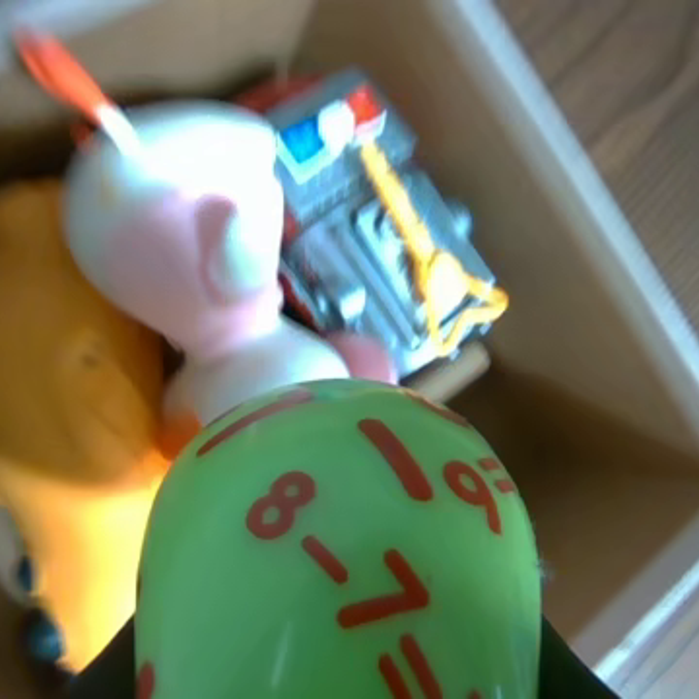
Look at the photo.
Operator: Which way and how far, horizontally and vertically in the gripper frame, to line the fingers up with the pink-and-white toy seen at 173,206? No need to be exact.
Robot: Left 33 millimeters / up 39 millimeters
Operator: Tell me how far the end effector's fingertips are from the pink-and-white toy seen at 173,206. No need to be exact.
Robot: 87 millimeters
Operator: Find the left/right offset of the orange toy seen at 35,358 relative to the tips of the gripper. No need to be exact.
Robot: Left 69 millimeters
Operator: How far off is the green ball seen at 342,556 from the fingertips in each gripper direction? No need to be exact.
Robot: Right 3 millimeters / up 26 millimeters / back 23 millimeters
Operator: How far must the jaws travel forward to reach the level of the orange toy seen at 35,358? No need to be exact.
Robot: 64 millimeters
